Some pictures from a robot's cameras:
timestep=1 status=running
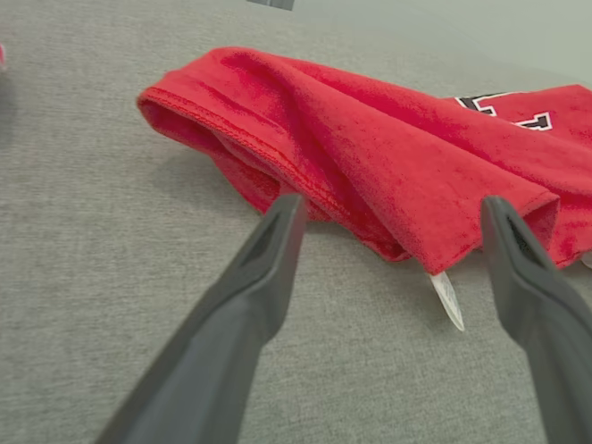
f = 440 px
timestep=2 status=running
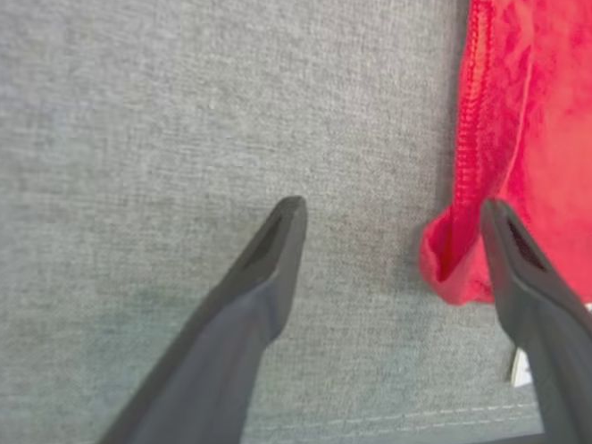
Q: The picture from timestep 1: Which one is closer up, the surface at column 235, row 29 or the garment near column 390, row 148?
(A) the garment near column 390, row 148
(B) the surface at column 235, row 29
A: A
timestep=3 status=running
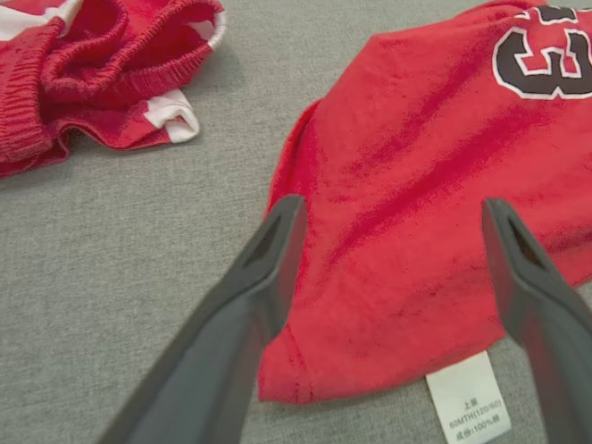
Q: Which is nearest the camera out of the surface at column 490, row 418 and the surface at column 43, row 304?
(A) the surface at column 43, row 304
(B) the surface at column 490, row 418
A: B
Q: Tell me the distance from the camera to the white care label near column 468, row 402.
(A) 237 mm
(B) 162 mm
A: B
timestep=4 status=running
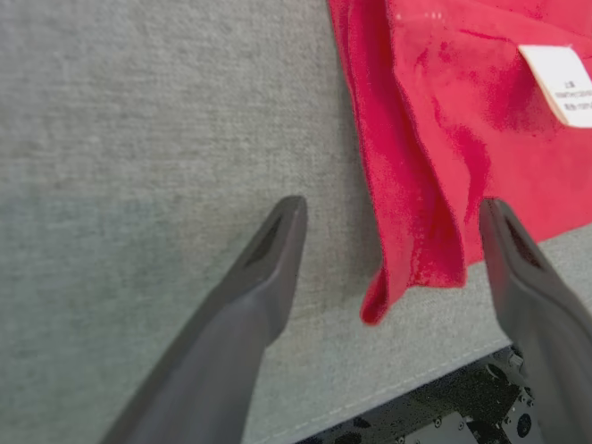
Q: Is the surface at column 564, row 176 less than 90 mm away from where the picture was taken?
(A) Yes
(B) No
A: B
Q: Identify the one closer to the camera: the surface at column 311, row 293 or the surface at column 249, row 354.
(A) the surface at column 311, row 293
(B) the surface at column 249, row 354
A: B
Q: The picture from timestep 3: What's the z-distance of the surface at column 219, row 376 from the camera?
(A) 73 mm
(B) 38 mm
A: A
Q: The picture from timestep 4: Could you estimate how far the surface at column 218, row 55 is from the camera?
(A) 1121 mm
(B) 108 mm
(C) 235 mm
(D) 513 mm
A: B
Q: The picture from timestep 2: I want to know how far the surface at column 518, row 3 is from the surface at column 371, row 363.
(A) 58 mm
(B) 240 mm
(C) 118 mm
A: C
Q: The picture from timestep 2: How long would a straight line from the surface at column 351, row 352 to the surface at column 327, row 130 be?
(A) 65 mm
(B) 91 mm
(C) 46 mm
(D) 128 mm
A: A
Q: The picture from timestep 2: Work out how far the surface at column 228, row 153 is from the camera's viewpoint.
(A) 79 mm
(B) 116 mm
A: B
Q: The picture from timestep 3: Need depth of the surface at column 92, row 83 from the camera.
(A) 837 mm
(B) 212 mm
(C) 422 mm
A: B
